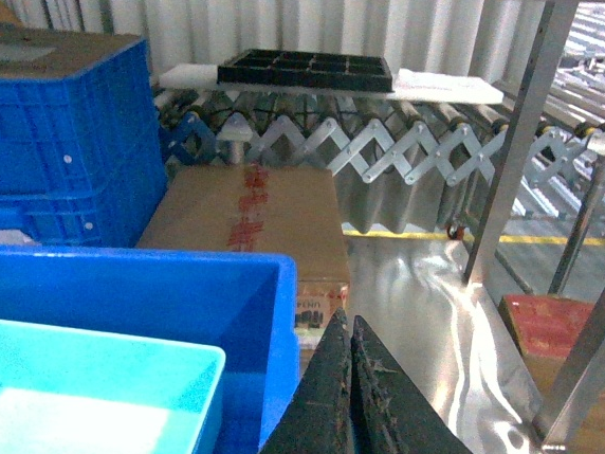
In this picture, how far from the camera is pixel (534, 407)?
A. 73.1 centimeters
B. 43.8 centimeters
A
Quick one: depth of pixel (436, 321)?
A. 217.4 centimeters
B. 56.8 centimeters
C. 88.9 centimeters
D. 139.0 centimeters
C
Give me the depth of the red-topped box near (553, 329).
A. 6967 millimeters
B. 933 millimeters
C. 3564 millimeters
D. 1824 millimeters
B
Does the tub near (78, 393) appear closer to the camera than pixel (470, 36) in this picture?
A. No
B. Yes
B
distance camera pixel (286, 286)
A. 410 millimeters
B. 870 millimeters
A
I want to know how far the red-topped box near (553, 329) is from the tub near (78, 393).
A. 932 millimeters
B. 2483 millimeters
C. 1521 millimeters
A
